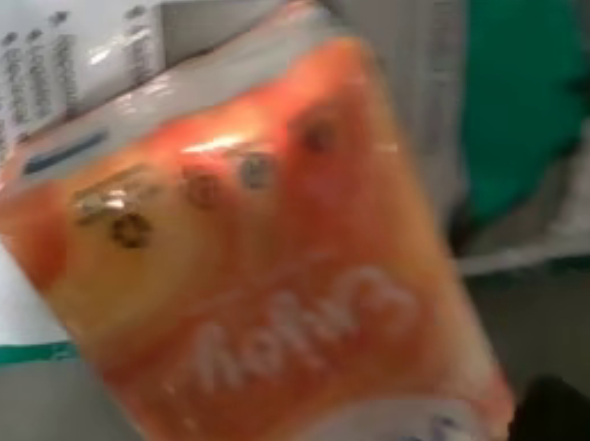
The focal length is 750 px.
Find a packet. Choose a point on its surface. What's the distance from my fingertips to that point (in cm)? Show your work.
Where the fingertips would meet: pixel (211, 416), depth ≈ 9.5 cm
Packet: pixel (210, 219), depth ≈ 9.4 cm
Forward = object depth − fingertip depth = 9.4 − 9.5 = -0.1 cm
Right of the fingertips ≈ 0.0 cm
Down from the fingertips ≈ -2.5 cm
Straight-line distance = √(forward² + right² + down²) = √((-0.1)² + 0.0² + (-2.5)²) = 2.5 cm
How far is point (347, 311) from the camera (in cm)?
10.0
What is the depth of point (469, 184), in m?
0.130
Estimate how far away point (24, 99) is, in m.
0.112
